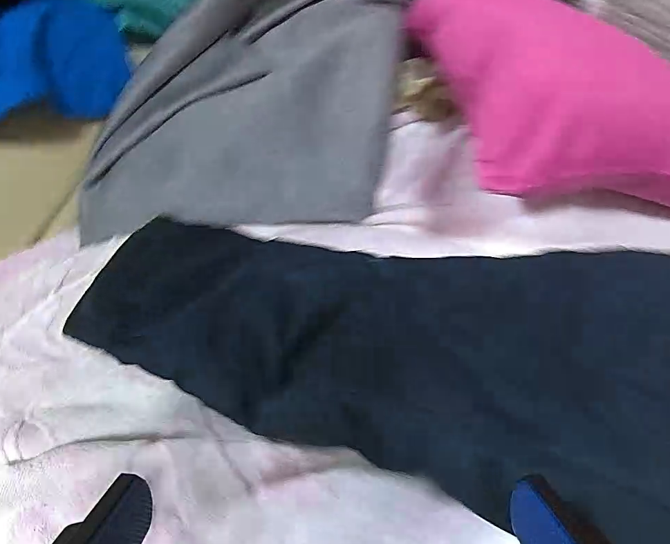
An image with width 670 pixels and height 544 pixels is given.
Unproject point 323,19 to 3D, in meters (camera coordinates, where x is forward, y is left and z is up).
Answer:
(0.408, 0.011, 0.281)

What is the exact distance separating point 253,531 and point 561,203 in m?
0.371

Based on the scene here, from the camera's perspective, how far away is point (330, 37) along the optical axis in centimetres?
39.7

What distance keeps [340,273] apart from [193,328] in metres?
0.091

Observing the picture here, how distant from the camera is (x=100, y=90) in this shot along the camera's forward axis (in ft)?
0.999

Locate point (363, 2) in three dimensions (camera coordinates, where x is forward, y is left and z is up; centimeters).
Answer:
(42.4, -3.3, 32.0)

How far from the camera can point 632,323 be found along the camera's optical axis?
0.167 meters

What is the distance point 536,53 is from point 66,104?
14.38 inches

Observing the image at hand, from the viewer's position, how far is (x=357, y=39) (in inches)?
15.65

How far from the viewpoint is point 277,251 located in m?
0.278

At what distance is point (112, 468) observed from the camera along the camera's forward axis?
0.171m

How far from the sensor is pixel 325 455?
18.2 cm

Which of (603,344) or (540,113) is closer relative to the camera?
(603,344)

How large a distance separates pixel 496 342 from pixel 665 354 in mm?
85

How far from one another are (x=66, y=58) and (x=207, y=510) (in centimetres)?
34.7

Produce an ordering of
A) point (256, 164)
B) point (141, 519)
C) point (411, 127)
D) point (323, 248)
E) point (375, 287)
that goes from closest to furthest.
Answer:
point (141, 519) < point (375, 287) < point (323, 248) < point (256, 164) < point (411, 127)

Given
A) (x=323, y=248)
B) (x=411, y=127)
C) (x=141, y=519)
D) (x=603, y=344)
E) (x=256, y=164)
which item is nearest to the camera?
(x=141, y=519)

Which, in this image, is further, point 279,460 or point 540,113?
point 540,113

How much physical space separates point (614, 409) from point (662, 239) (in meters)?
0.293

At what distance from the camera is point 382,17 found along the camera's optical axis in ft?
1.359

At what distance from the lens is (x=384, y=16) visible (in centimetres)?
41.5

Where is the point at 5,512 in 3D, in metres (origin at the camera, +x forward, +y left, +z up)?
(0.143, 0.174, -0.113)

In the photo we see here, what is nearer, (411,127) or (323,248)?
(323,248)
